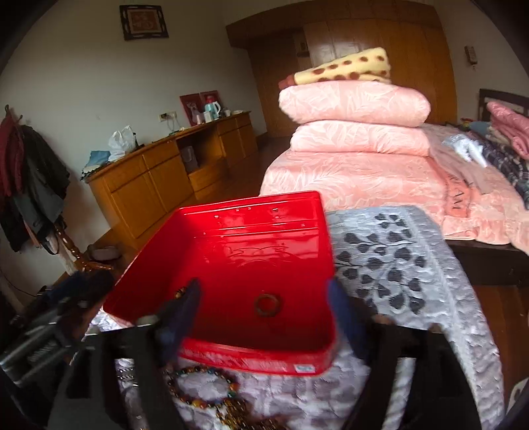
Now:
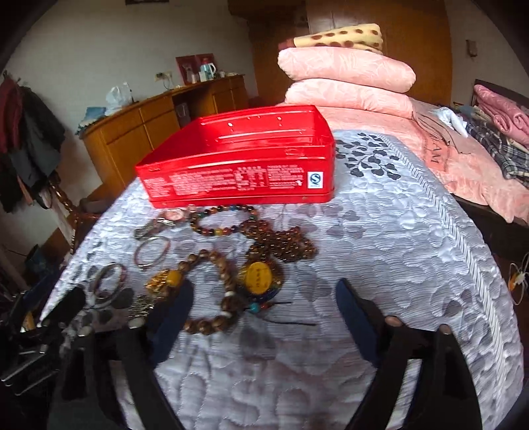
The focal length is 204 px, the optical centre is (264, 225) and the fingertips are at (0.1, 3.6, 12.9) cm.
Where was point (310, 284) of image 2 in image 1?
out of view
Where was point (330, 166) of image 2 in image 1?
[325, 355]
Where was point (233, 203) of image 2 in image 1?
[211, 366]
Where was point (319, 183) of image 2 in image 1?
[310, 370]
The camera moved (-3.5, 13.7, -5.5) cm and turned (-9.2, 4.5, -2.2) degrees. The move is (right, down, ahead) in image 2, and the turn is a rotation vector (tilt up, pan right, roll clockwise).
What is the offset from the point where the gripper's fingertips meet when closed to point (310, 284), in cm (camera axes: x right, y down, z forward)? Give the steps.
Match in image 1: out of view, so can't triangulate
Depth by eye: about 15.1 cm
Right of the camera: about 3.6 cm
Down from the camera: about 4.6 cm
From the fingertips = (right, down, depth) - fingertips = (3.6, 4.6, 15.1) - (0.1, 3.6, 12.9) = (3.5, 1.0, 2.2) cm
Between the fingers? no
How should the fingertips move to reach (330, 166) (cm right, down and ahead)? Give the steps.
Match in image 1: (325, 355)
Lens distortion: too large to triangulate
Depth by eye: about 19.0 cm
Right of the camera: about 6.6 cm
Down from the camera: about -5.9 cm
From the fingertips = (right, down, depth) - fingertips = (6.6, -5.9, 19.0) - (0.1, 3.6, 12.9) = (6.5, -9.5, 6.1) cm
Between the fingers? no
